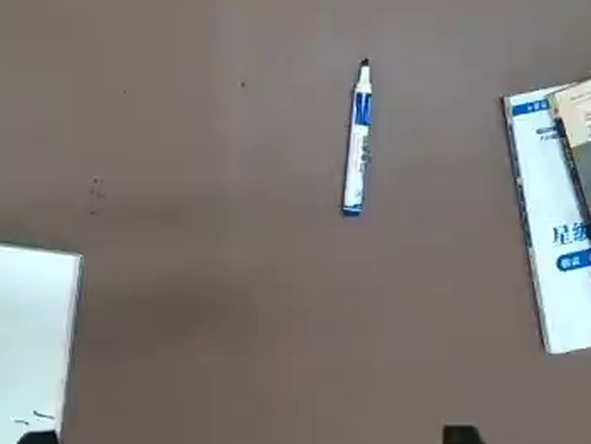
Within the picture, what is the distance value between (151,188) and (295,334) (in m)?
0.185

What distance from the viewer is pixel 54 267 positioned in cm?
57.1

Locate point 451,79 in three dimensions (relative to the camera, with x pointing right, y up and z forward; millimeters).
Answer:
(138, 126, 571)

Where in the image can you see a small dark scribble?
(37, 418)

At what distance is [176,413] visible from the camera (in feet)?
1.970

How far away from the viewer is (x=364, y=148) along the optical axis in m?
0.567

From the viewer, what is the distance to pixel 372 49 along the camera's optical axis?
56.5 centimetres

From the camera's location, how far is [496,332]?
601mm

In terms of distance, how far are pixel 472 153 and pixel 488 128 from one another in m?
0.026

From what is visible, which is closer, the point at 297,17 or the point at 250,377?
the point at 297,17

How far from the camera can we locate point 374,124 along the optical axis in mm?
574

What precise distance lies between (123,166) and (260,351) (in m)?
0.207

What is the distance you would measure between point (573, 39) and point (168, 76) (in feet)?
1.181

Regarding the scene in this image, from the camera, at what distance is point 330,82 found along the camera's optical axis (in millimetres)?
568

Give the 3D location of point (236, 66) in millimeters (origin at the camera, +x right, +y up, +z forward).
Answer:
(-51, 136, 563)

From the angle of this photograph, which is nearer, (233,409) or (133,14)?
(133,14)

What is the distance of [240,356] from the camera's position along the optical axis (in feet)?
1.954
